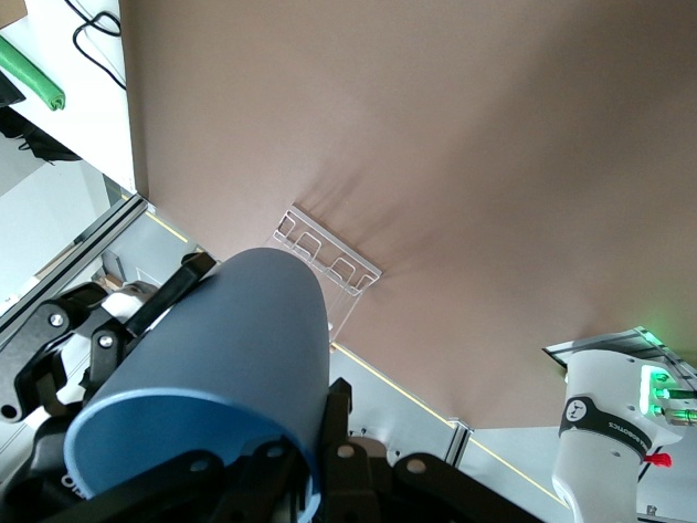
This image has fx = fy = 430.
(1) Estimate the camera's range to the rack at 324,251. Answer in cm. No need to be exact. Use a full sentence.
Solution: From where the picture was taken, the rack at 324,251 is about 94 cm away.
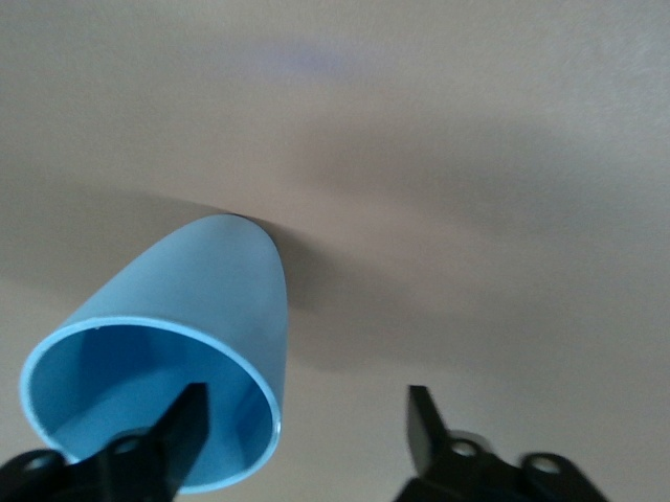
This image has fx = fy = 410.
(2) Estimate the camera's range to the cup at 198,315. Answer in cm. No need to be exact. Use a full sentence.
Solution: From where the picture was taken, the cup at 198,315 is about 12 cm away.
